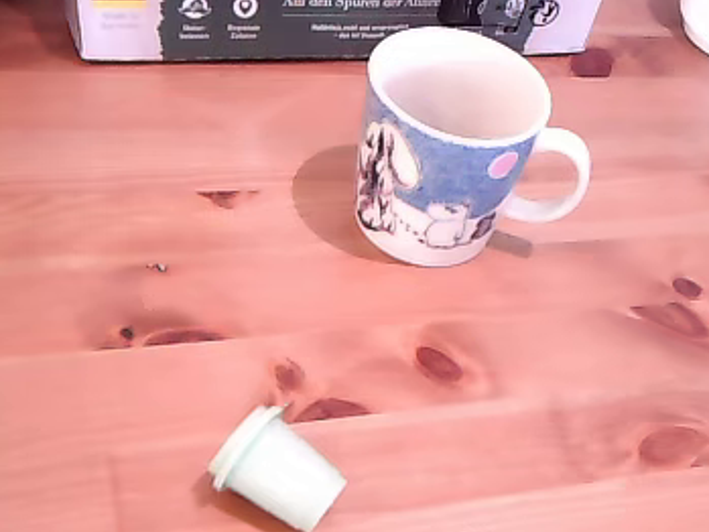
Is the cup's width under 6.4 cm? (yes/no)
Answer: no
Please tell me whether the cup or the capsule is farther from the camera.
Answer: cup
